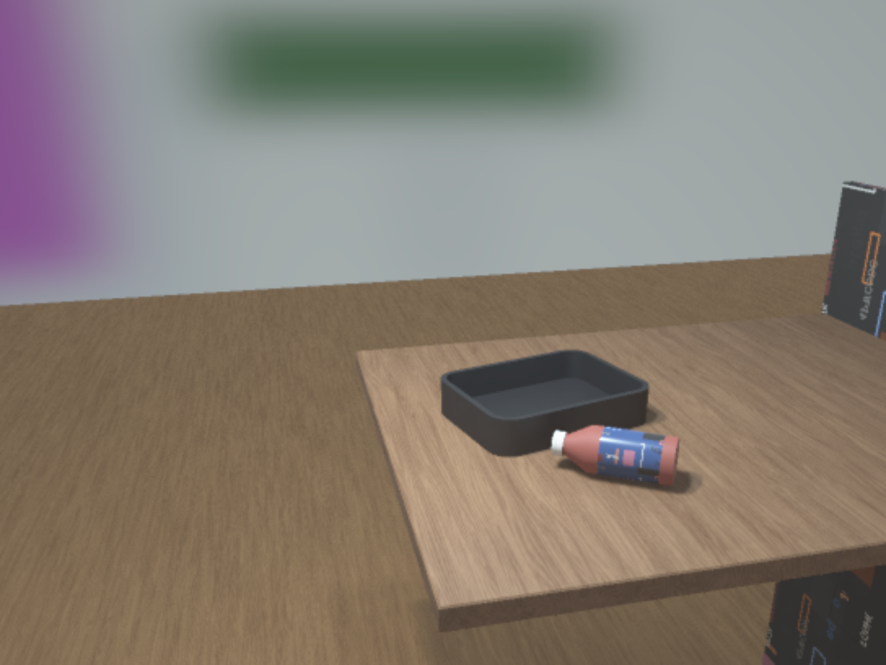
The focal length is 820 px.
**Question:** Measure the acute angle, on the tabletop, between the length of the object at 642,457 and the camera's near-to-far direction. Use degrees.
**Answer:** 68

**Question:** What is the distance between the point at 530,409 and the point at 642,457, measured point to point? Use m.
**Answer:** 0.24

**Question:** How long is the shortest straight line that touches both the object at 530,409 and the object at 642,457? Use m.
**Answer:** 0.03

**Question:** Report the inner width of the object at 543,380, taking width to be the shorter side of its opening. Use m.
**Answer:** 0.17

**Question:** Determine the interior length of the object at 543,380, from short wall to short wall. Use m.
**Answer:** 0.23

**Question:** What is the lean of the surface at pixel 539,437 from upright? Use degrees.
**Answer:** 0

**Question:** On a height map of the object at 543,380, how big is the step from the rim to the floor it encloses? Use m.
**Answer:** 0.04

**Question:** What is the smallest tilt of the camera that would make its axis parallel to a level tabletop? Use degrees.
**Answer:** 18

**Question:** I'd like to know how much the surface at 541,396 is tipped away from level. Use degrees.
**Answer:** 0

